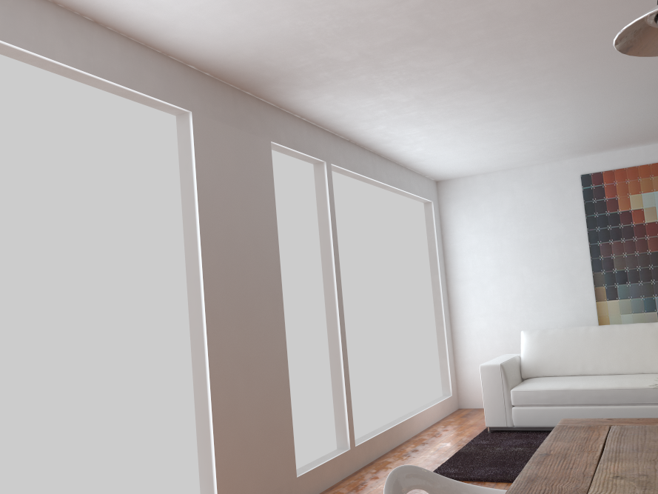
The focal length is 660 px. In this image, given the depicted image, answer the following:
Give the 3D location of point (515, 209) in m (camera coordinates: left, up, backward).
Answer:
(-1.97, 0.39, -6.96)

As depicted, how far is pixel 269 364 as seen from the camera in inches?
151

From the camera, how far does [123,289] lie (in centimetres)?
807

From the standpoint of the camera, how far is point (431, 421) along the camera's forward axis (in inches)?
247

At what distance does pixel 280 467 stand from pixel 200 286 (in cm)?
122

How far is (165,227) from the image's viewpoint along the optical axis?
8.38 meters

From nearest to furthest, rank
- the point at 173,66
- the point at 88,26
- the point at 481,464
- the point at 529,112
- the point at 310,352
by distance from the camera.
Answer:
the point at 88,26 < the point at 173,66 < the point at 481,464 < the point at 529,112 < the point at 310,352

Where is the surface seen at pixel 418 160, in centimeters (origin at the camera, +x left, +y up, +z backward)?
(-85, 82, -622)

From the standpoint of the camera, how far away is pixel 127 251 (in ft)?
26.8

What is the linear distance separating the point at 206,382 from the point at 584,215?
186 inches

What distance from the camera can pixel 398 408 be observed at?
8.35 meters

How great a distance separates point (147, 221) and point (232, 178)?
4877 millimetres

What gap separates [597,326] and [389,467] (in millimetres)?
2466

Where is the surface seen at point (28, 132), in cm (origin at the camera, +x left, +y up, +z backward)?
(340, 129, -743)

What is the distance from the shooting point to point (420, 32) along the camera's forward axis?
3.33 metres

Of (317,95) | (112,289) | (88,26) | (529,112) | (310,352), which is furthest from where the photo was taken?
(310,352)

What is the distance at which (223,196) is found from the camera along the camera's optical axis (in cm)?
363

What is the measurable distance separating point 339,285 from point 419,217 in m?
4.25

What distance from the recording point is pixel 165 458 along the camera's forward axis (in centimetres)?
762

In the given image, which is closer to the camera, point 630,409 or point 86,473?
point 630,409

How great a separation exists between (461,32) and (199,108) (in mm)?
1427

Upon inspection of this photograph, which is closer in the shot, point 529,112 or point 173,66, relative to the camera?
point 173,66
